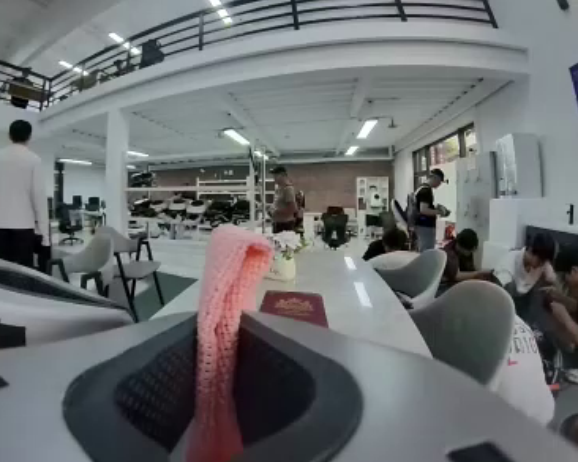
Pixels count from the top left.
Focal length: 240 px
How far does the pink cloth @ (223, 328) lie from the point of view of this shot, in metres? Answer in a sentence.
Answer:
As far as I can tell, the pink cloth @ (223, 328) is 0.09 m from the camera.
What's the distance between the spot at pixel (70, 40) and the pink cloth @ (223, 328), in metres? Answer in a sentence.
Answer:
The straight-line distance between the spot at pixel (70, 40) and the pink cloth @ (223, 328) is 5.26 m.
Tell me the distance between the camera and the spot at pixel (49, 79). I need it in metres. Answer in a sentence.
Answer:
The camera is separated from the spot at pixel (49, 79) by 2.55 m.
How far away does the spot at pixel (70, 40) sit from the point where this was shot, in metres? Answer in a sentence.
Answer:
From the viewpoint of this photo, the spot at pixel (70, 40) is 2.12 m away.
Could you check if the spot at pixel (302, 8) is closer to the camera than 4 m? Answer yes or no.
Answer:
Yes
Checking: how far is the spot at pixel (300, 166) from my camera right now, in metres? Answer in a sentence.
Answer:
Along the camera's viewing axis, the spot at pixel (300, 166) is 5.61 m out.
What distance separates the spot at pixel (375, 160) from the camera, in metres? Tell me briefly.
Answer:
The spot at pixel (375, 160) sits 5.41 m from the camera.
